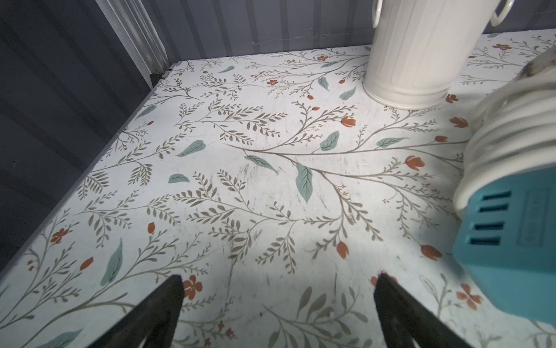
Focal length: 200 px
Gripper's trailing side when heading for the blue power strip at pixel (504,247), camera view: right or left?
left
If someone wants the gripper to touch the black strip at pixel (76,106), which way, right or left, should they move it in the camera's view?
left
Of the gripper's right or left sides in the wrist camera view, which one lacks the black strip at pixel (76,106)?
right
Does a leftward nudge carry the blue power strip at pixel (504,247) toward the centre or away from the centre of the image?
toward the centre
